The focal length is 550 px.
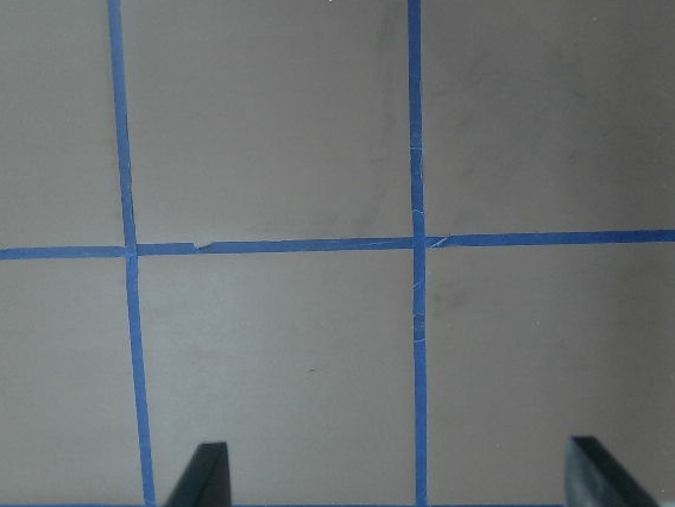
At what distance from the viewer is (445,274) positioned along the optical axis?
0.459m

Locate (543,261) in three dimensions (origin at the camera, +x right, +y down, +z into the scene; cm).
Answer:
(17.0, 0.6, 45.1)

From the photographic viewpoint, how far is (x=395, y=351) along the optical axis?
47.1 cm

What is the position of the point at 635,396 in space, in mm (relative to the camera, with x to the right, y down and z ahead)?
(252, 121, 460)

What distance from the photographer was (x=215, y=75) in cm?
45.2

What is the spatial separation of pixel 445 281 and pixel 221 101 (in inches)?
9.29

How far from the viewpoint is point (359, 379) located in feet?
1.564

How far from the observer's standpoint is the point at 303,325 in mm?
474

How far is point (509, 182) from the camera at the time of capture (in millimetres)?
445

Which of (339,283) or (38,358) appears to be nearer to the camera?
(339,283)

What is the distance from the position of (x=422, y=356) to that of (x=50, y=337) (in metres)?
0.326

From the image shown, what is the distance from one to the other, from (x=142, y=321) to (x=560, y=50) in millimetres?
412

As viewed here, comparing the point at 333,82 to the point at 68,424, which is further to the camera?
the point at 68,424

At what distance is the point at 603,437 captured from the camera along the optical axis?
1.531 ft

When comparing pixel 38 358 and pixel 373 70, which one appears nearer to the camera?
pixel 373 70

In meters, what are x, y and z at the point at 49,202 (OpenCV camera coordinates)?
(-0.245, -0.043, 0.478)

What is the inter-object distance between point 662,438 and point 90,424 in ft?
1.640

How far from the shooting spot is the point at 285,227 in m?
0.464

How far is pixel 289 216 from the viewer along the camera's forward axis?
462 millimetres

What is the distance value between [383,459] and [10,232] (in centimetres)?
37.9

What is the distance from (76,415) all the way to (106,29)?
335mm
